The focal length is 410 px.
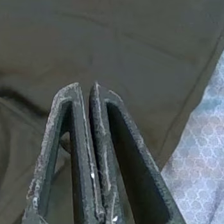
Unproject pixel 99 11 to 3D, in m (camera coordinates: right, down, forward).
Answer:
(-0.011, -0.077, 0.315)

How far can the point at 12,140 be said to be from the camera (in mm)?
316

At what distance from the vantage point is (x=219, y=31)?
295mm

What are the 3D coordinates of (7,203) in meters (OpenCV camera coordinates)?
(-0.082, 0.070, 0.312)

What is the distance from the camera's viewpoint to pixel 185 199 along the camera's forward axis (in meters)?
0.303

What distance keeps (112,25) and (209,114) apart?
0.314 ft

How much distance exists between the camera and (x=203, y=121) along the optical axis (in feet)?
0.999

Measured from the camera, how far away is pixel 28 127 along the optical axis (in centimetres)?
31.2

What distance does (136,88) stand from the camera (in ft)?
0.992

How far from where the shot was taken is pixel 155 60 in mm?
305

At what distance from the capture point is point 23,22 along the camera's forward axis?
32.6 centimetres

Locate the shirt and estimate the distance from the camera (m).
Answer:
(90,15), 0.317 m

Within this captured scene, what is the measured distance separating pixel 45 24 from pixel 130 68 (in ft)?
0.254
